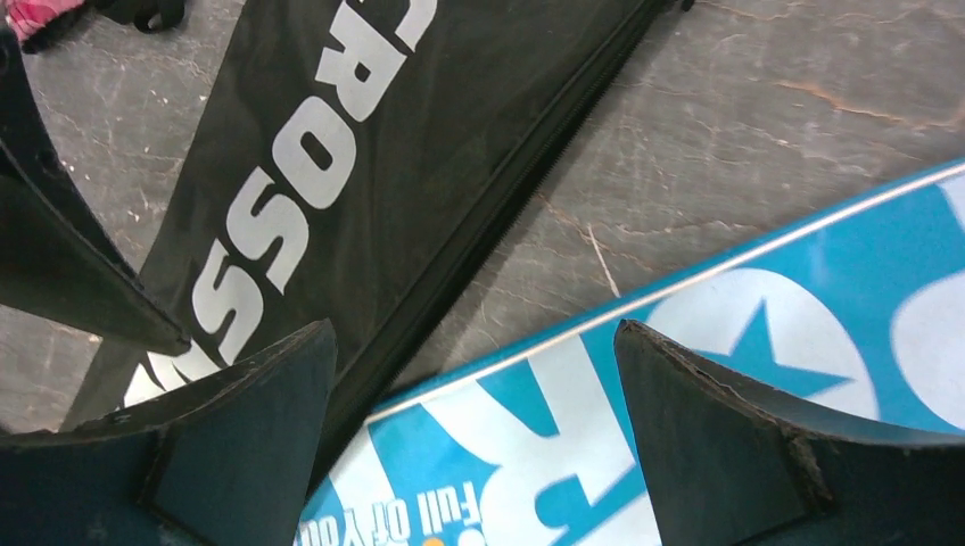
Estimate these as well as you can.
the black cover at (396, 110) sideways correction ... left: 3.9 centimeters
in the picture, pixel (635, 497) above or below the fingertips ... below
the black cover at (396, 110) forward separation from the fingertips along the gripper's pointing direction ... 12.9 centimeters
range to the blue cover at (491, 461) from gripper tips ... 11.5 centimeters
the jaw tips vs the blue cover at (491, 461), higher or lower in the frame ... higher
